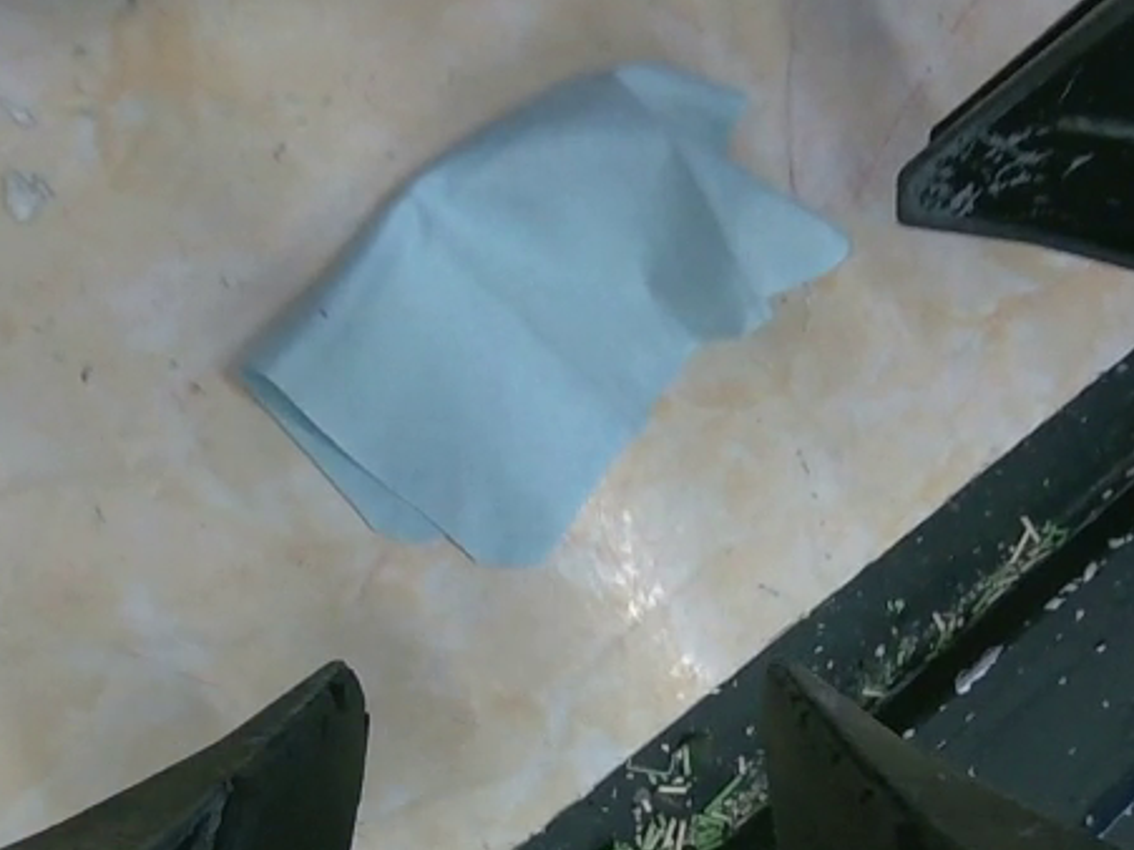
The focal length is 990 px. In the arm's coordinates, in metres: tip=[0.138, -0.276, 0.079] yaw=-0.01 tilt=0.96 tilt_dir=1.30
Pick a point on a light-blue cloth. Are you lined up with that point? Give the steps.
Light-blue cloth: at (499, 335)
Where the gripper would land if lowered vertically: (460, 665)
Offset right in the image ≈ 0.006 m
Offset up in the image ≈ 0.071 m
Image right, in the arm's axes = (cos(yaw), sin(yaw)) = (cos(-0.01), sin(-0.01)) = (1.000, -0.010)
Image up, in the arm's axes = (-sin(yaw), cos(yaw)) = (0.010, 1.000)
Move = offset right * image right + offset up * image up = 0.006 * (1.000, -0.010) + 0.071 * (0.010, 1.000) = (0.007, 0.071) m
Target = tip + move = (0.138, -0.276) + (0.007, 0.071) = (0.145, -0.205) m
Distance to move = sqrt(0.007^2 + 0.071^2) = 0.071 m
Lined up (within 0.02 m)? 0.071 >= 0.02, so no
